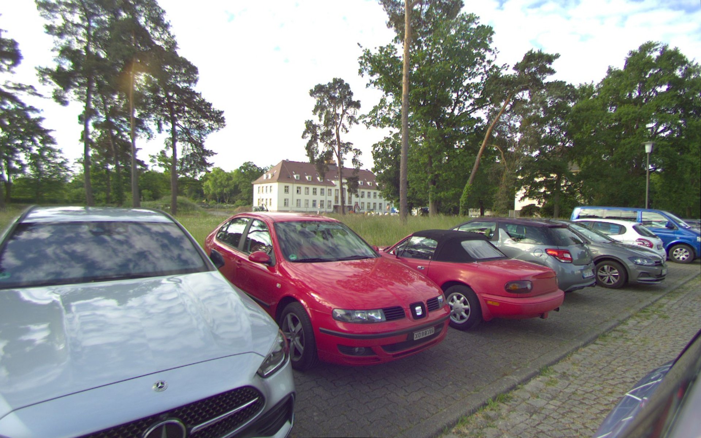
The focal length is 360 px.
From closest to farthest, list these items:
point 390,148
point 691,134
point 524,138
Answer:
point 524,138
point 691,134
point 390,148

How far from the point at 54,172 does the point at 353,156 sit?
225 feet

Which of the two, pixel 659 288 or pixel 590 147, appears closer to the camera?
pixel 659 288

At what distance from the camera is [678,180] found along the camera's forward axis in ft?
161

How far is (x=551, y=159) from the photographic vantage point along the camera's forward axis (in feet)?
153

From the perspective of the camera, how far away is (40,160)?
78823 mm

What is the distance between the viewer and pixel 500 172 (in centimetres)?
4379

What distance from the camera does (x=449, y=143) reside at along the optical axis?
183 feet

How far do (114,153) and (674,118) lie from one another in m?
71.8

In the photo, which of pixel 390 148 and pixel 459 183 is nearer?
pixel 459 183

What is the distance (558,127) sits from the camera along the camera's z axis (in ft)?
179

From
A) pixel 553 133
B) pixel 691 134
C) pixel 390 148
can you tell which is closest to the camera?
pixel 553 133

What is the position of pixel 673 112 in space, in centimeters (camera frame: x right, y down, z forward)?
(4494, -1352, 4964)

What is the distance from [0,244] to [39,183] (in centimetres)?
9892

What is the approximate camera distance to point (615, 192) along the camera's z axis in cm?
5441

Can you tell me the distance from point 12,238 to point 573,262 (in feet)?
24.4

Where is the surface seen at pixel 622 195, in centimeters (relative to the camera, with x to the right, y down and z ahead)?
(3995, -275, 5232)

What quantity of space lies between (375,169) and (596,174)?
1542 inches

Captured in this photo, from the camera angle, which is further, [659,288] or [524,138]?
[524,138]

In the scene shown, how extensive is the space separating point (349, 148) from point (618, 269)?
50128 mm

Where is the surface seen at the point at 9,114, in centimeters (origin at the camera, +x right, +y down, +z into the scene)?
(-3692, -1060, 3983)

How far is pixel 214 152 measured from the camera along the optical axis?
46.5 metres

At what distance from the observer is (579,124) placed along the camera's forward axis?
4906cm
